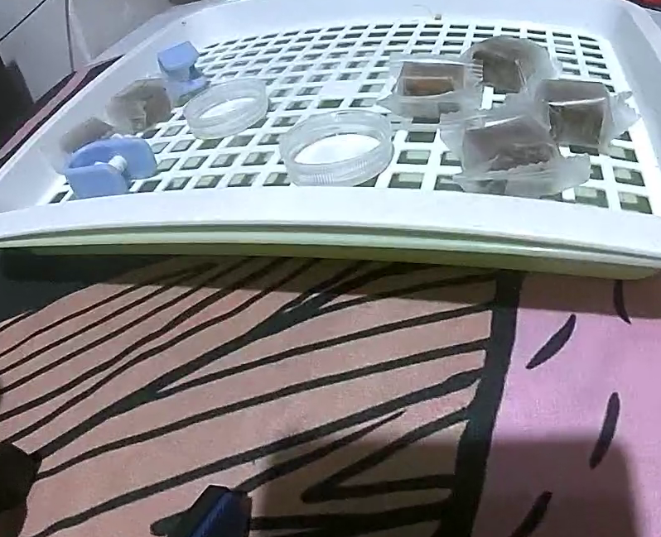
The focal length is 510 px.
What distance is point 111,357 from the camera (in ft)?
0.529

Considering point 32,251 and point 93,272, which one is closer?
point 93,272

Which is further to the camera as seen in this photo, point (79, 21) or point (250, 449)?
point (79, 21)

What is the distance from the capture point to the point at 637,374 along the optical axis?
0.116m

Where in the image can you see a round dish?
(335, 148)

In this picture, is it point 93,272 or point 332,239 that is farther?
point 93,272

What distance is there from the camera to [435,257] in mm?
148

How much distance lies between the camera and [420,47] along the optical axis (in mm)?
265

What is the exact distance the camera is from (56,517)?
123 millimetres

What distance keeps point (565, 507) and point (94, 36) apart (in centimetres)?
60.7

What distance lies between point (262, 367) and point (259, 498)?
0.129 ft

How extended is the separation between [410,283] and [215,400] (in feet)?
0.223

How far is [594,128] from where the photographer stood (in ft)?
0.538

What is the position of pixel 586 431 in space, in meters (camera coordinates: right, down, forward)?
(0.062, 0.040, 0.109)

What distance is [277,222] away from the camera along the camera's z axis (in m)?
0.130

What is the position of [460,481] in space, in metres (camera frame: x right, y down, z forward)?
(0.029, 0.050, 0.108)

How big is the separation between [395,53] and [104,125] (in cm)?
15.6

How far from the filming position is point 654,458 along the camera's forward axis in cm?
9.8

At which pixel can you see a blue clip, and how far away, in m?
[110,167], 0.193 m
